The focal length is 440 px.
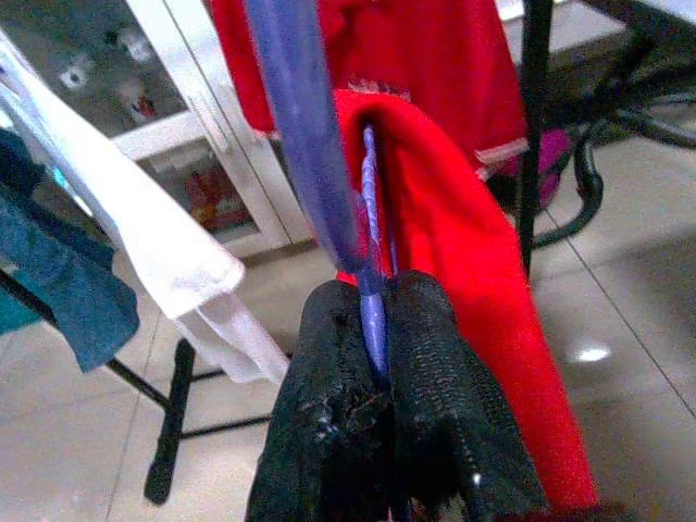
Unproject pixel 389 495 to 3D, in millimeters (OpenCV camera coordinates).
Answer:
(6, 34, 62)

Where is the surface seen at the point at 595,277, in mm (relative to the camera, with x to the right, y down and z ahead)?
(558, 51, 995)

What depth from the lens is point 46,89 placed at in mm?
367

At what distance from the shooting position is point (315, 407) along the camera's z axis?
5.9 cm

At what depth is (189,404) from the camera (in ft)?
3.23

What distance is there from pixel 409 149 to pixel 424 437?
82 millimetres

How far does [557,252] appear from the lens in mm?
1066

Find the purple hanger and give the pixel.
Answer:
(311, 141)

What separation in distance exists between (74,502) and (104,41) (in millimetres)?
941

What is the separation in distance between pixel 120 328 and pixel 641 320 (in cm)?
95.8

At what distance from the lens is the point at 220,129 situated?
3.212 feet

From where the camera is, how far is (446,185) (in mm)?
120

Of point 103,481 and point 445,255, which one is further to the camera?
point 103,481

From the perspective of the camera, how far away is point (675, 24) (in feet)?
0.77

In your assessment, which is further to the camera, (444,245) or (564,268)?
(564,268)

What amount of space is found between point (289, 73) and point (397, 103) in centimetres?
7.5

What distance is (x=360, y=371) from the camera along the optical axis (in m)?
0.07

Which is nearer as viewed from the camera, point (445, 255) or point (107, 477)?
point (445, 255)
